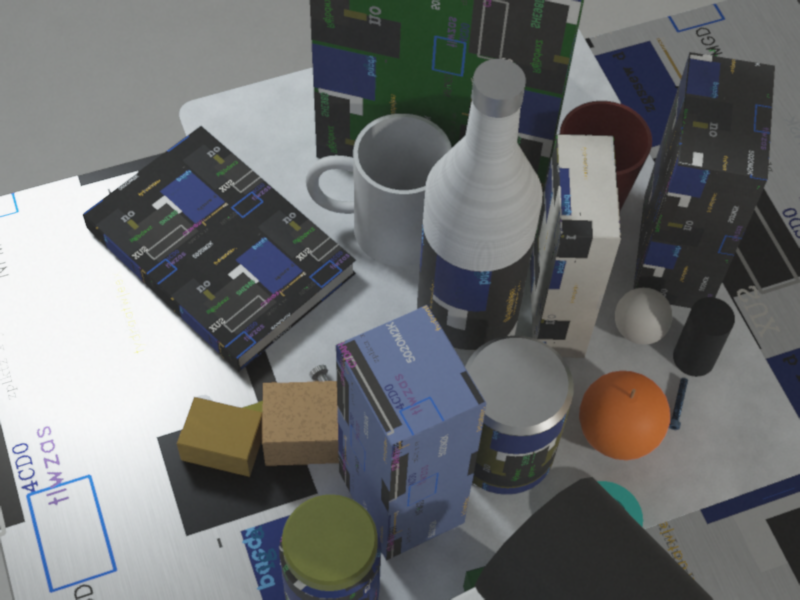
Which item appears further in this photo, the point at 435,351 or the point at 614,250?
the point at 614,250

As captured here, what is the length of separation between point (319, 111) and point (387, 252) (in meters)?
0.123

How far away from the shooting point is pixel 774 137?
1.165m

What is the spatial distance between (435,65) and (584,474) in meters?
0.314

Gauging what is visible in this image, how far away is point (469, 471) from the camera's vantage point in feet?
2.956

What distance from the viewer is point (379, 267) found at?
1.090 m

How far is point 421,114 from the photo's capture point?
1055 millimetres

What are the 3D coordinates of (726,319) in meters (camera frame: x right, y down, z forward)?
(0.235, 0.014, 1.001)

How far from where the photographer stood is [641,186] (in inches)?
44.70

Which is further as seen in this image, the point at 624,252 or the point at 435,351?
the point at 624,252

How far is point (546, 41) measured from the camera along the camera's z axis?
951 millimetres

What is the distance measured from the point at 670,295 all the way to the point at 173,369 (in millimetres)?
381

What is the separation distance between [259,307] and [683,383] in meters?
0.322

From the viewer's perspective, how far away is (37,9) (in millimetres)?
2050

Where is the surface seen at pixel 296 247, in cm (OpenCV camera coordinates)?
(-8.0, -4.0, 107.3)

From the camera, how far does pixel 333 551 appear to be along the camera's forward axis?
2.832 ft
